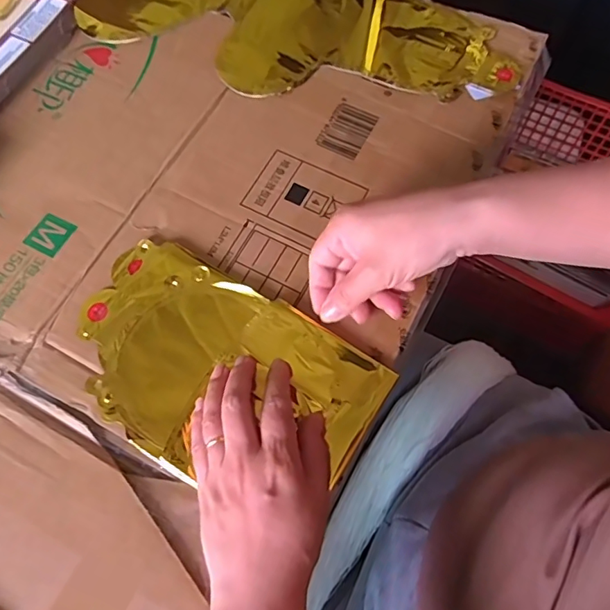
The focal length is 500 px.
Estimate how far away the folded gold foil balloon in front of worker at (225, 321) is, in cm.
36.5
